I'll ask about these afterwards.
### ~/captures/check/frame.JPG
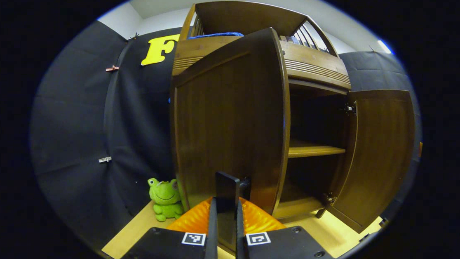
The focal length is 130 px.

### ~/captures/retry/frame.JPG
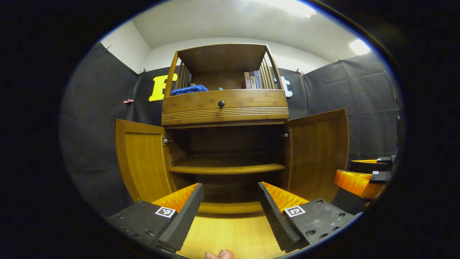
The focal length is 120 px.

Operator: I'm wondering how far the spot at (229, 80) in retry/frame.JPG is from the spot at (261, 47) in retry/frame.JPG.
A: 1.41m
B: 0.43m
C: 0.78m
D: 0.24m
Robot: B: 0.43m
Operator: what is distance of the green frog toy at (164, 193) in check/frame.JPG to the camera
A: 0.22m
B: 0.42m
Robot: B: 0.42m
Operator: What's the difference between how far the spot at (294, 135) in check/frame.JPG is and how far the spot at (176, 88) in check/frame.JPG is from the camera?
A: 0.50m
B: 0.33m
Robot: B: 0.33m
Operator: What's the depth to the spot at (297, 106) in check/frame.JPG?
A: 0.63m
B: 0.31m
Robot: A: 0.63m
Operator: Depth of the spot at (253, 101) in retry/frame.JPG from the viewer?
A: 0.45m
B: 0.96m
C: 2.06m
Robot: A: 0.45m
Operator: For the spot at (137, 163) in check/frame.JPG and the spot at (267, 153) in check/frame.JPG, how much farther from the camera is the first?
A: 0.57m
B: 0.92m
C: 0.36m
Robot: A: 0.57m
